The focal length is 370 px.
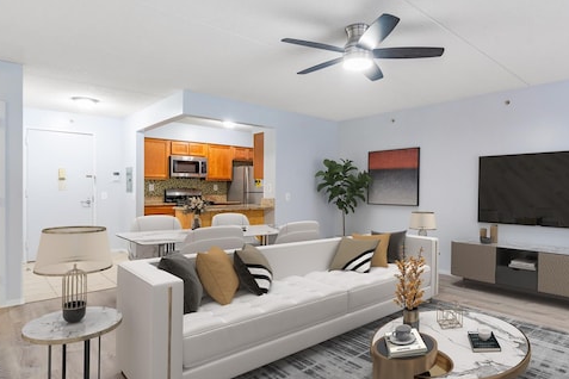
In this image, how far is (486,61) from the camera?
3.62 meters

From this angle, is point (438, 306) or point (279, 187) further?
point (279, 187)

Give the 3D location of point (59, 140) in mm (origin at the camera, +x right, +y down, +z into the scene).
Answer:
(-3817, -837, 6502)

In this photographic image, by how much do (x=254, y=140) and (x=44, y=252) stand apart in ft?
16.7

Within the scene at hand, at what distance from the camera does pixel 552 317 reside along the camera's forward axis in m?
3.50

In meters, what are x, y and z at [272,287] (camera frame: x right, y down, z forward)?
(-0.10, 0.85, 3.18)

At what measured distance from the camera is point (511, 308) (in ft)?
12.5

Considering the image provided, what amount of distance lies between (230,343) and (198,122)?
558 centimetres

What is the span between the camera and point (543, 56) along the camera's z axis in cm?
344

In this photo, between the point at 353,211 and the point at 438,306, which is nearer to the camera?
the point at 438,306

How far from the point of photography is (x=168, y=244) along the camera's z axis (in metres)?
4.28

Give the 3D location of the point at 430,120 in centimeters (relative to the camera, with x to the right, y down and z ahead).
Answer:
(223, -104, 548)

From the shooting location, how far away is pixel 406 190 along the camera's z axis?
5803 mm

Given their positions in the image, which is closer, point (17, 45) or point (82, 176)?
point (17, 45)

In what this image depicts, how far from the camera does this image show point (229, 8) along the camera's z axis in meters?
2.73

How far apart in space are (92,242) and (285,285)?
5.69 ft

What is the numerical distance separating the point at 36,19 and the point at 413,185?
4961mm

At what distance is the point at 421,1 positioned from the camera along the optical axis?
8.24 ft

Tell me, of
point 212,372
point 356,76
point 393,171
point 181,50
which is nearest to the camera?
point 212,372

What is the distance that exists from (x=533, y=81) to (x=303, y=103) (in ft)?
9.88

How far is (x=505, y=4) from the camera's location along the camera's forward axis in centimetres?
250

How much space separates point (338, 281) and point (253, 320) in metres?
1.14

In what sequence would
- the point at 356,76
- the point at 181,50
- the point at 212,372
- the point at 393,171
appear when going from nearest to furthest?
the point at 212,372 → the point at 181,50 → the point at 356,76 → the point at 393,171
